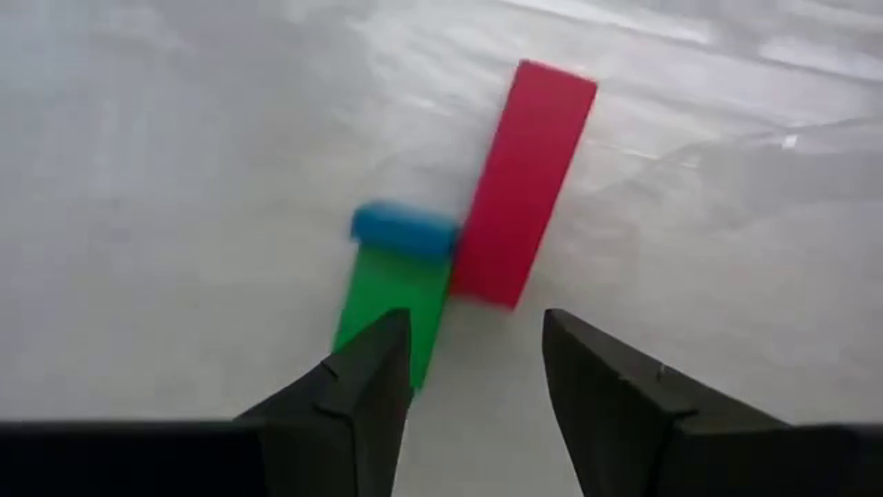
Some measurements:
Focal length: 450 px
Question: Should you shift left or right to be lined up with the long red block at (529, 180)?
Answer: Right, judging by the image.

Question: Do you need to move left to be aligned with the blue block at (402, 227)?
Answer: yes

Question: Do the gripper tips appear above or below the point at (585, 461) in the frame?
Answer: The gripper tips appear above the point at (585, 461) in the frame.

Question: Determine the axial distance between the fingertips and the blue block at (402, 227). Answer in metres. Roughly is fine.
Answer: Looks like 0.03 metres.

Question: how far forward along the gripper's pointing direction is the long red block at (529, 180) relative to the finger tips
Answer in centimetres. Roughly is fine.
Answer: The long red block at (529, 180) is 4 centimetres ahead.

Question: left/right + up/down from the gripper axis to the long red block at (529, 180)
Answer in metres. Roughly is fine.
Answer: To center the long red block at (529, 180) on the tool axis, the gripper moves 0.02 metres right and 0.03 metres up.

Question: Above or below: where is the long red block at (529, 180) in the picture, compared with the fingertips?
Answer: The long red block at (529, 180) appears above the fingertips in the picture.

